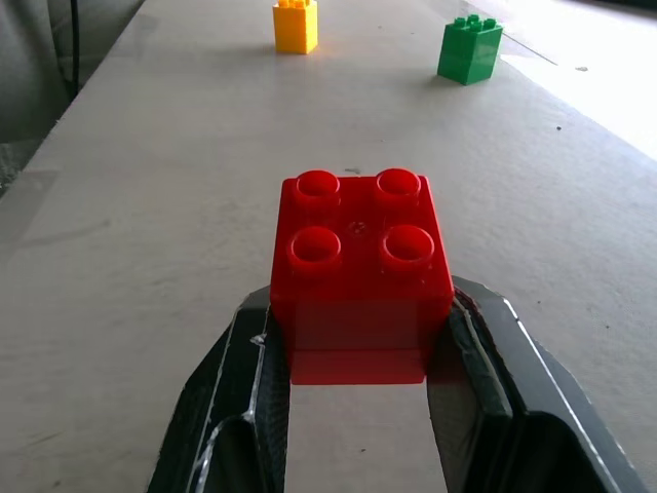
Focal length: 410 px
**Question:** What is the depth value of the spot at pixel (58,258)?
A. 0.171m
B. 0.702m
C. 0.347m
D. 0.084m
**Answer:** A

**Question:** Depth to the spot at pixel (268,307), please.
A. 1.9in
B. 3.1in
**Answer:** B

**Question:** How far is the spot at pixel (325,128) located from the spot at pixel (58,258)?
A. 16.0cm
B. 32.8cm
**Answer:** A

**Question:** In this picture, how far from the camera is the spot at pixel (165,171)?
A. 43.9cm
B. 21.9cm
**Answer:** B

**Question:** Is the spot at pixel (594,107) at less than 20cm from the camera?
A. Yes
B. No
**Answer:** B

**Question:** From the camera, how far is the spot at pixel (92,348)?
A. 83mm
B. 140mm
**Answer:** B

